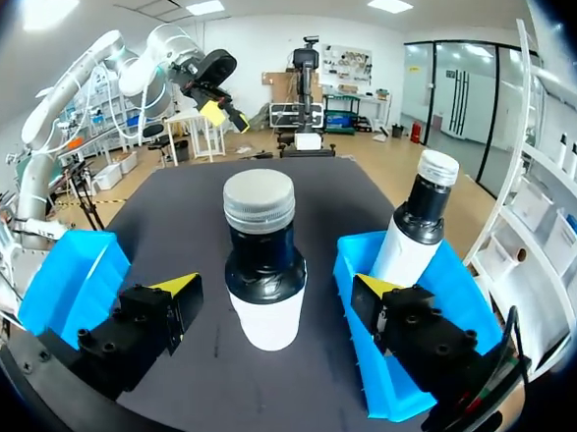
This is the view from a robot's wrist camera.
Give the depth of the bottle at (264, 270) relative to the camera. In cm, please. 12.8 centimeters
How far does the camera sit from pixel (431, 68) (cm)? 252.1 centimeters
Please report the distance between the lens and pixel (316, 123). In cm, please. 333.3 centimeters
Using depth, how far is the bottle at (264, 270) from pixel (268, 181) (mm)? 56 millimeters
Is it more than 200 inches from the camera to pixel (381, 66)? no
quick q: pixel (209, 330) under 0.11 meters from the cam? no
